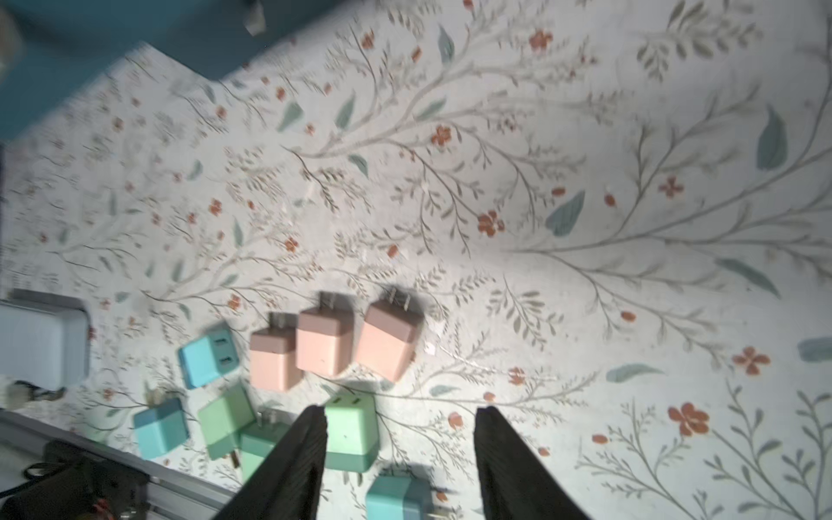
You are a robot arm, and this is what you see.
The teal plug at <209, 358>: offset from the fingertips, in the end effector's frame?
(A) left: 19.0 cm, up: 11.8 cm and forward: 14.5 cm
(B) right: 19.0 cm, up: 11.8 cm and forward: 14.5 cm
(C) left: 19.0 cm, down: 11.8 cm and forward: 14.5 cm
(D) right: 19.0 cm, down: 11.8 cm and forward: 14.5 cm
C
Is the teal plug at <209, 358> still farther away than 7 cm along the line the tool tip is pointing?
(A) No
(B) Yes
B
